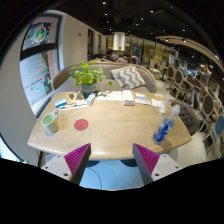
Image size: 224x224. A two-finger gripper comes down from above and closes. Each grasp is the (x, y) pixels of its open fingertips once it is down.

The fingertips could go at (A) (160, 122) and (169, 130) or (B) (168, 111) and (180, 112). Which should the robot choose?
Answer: B

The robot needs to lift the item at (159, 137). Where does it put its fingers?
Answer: [[171, 107], [177, 117]]

